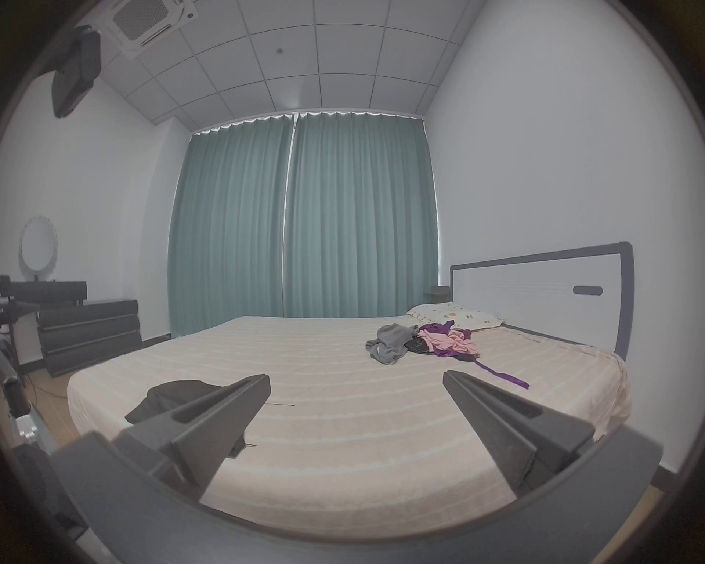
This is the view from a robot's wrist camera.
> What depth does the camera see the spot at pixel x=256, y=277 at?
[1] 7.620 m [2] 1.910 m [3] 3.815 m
[2]
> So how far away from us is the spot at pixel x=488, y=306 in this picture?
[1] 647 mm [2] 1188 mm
[2]
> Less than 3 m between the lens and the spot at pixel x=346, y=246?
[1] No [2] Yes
[2]
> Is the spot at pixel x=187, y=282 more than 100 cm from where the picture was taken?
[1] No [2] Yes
[2]
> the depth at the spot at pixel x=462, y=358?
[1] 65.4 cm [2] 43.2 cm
[1]
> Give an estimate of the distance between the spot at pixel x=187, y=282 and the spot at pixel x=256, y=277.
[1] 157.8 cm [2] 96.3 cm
[2]
